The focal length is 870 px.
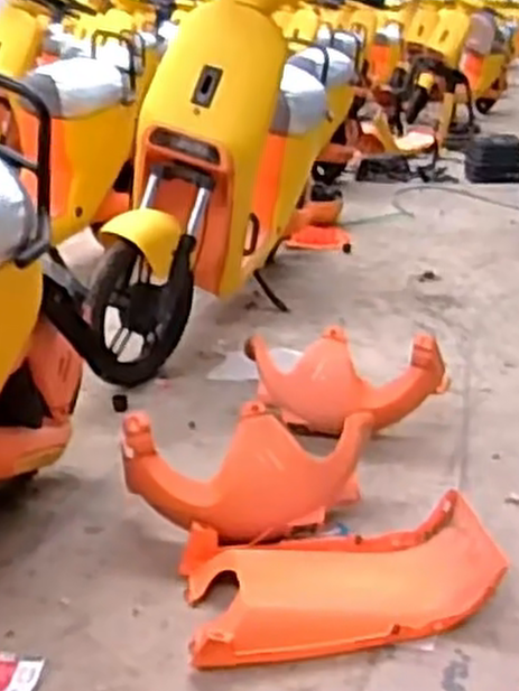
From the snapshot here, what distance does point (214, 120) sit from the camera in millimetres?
2083

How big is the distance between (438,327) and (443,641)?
1345 mm

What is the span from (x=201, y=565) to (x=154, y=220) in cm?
93.3

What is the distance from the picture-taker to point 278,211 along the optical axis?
2.71m

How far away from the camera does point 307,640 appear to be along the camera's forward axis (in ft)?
3.94

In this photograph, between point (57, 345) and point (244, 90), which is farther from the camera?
point (244, 90)

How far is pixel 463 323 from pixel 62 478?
1.30 meters

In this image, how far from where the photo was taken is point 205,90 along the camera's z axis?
209.1 centimetres

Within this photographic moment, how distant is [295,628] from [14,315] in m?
0.59

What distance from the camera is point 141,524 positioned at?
1.58 m

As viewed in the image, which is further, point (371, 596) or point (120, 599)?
point (120, 599)

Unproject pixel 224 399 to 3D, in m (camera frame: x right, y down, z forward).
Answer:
(-0.084, 0.136, 2.201)

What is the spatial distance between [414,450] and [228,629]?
72.8cm

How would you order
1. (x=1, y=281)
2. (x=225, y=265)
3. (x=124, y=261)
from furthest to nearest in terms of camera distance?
1. (x=225, y=265)
2. (x=124, y=261)
3. (x=1, y=281)

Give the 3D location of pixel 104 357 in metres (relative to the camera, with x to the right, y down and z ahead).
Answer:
(-0.361, 0.031, 2.110)

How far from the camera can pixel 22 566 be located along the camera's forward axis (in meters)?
1.46

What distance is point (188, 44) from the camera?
2.08 meters

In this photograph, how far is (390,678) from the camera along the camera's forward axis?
46.40 inches

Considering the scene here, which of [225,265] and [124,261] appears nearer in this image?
[124,261]

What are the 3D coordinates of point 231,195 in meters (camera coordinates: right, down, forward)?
(-0.064, -0.361, 2.141)

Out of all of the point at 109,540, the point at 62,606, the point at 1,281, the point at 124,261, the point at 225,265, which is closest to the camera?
the point at 1,281

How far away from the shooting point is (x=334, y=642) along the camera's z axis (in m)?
1.21

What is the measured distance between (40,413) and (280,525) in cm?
44.0
